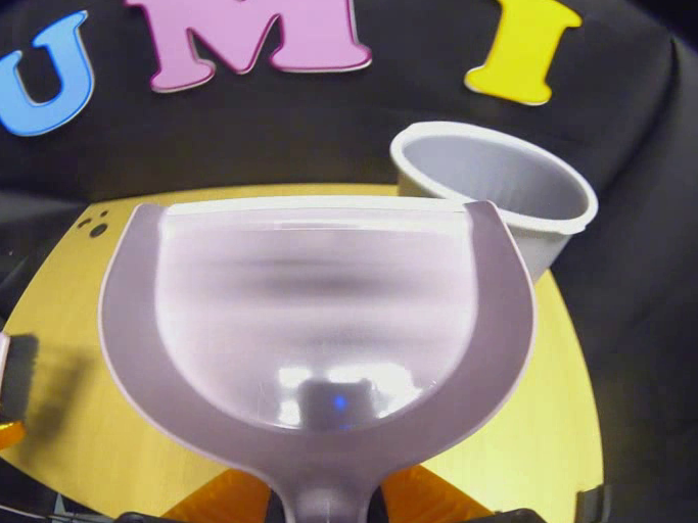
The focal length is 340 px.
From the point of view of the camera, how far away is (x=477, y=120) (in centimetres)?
52.2

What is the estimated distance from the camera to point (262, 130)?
569mm

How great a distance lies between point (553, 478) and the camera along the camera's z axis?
0.920ft

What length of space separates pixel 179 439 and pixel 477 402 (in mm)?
120

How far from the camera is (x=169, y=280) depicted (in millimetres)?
162

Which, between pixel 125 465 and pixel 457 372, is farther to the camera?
pixel 125 465

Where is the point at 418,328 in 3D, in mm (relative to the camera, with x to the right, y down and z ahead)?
(36, 38, 159)

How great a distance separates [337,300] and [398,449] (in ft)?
0.283

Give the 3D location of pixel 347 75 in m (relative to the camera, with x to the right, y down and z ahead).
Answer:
(0.005, -0.360, 0.470)

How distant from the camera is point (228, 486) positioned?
8.4 cm

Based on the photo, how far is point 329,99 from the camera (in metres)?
0.514

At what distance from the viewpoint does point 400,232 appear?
175 mm

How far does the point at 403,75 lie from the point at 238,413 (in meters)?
0.569

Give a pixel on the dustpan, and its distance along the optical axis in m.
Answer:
(315, 322), 0.159 m

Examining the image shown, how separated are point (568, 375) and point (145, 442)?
62.5 cm

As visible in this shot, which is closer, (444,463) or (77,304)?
(444,463)

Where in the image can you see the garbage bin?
(502,189)

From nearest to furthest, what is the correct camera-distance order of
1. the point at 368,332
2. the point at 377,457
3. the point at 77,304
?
the point at 377,457, the point at 368,332, the point at 77,304

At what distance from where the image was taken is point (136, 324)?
13.2 cm
